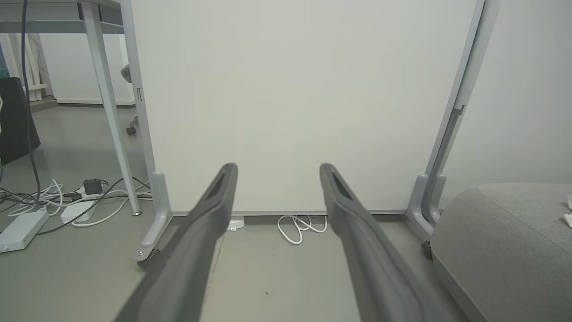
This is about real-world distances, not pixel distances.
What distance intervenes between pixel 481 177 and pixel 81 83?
397.0 cm

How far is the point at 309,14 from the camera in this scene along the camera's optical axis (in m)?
0.59

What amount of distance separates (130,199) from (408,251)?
108.5 centimetres

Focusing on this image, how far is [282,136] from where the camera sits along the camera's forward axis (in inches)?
28.16

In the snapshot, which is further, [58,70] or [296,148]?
[58,70]

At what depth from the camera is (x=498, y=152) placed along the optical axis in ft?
2.65

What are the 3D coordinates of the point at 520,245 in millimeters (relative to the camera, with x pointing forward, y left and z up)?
(400, -456, -177)

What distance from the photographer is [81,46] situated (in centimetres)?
244.4

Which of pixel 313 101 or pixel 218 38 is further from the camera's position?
pixel 313 101

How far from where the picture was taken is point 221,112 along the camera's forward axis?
0.67m

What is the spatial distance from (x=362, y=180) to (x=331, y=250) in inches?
10.88

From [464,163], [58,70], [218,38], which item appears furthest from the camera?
[58,70]

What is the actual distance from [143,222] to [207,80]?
2.061ft

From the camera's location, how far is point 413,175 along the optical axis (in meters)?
0.82

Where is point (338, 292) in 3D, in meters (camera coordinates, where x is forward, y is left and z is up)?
(0.622, -0.150, -0.398)

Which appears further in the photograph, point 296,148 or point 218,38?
point 296,148

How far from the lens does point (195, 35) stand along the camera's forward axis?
0.58m

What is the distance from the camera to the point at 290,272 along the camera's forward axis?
676 millimetres

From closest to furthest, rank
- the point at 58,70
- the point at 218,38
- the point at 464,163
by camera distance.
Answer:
the point at 218,38
the point at 464,163
the point at 58,70

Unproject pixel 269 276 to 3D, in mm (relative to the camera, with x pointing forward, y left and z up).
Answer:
(658, 51, -370)

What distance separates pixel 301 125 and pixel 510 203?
0.55 meters

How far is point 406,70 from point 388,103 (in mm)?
109

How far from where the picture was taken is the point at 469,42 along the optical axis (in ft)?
2.12
